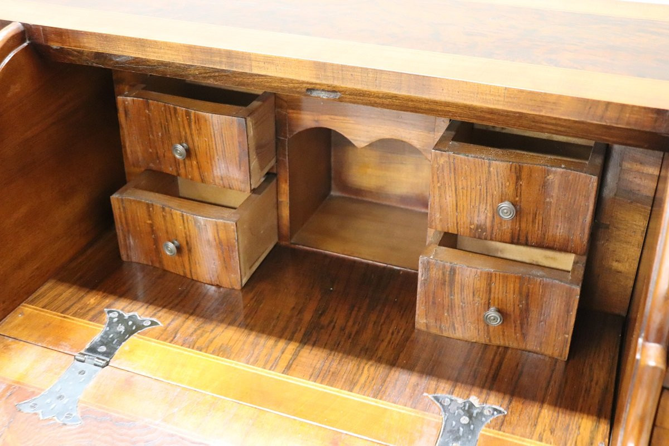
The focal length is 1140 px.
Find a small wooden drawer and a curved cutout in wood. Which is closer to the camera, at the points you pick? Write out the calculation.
Small wooden drawer: at (514, 187), depth ≈ 138.8 cm
Curved cutout in wood: at (361, 121), depth ≈ 152.8 cm
Depths: 138.8 < 152.8
Answer: small wooden drawer
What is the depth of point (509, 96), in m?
1.27
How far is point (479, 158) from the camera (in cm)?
138.3
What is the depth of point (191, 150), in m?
1.53
